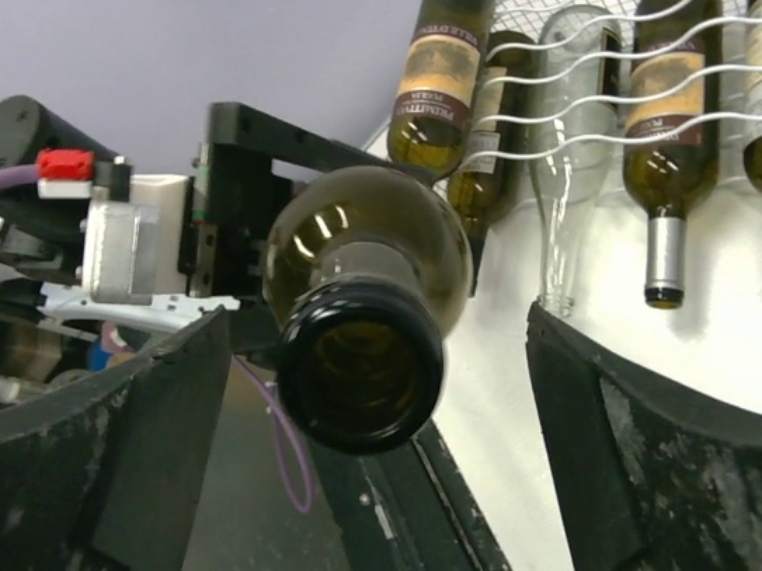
> From this photo, how wide is the label at x=435, y=87, in inches? Reply in plain English.
Roughly 2.5 in.
> What's the length of the vector from the label at x=435, y=87 to the wine bottle at x=670, y=176, in inches? Reply in plain English.
They're about 8.1 in apart.
> The wine bottle at x=670, y=176 or the labelled bottle at x=476, y=188, farther from camera? Reply in plain English.
The labelled bottle, I'd say.
> How far from the camera would you say the label at x=435, y=87 is, in inches? Reply in plain English.
19.0 in from the camera.
